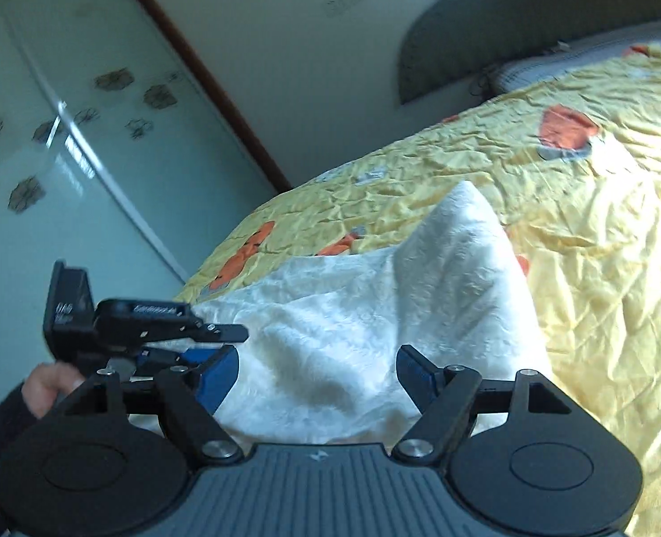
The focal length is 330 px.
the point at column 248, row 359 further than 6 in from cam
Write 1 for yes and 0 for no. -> 1
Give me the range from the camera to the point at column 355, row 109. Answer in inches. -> 55.6 in
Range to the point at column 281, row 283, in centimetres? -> 39.4 cm
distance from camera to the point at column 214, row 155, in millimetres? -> 1435 mm
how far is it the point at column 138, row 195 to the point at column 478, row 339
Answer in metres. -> 1.198 m
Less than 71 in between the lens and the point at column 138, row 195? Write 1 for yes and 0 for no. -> 1
